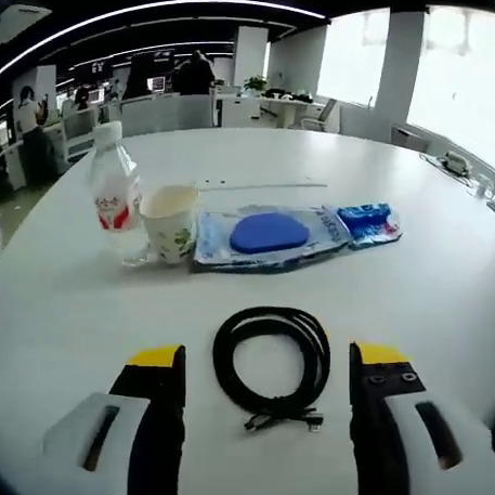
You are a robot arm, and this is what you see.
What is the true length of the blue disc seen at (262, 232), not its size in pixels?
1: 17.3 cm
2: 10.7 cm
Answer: 2
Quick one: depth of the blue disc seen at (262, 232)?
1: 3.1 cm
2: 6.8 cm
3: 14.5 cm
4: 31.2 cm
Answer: 4
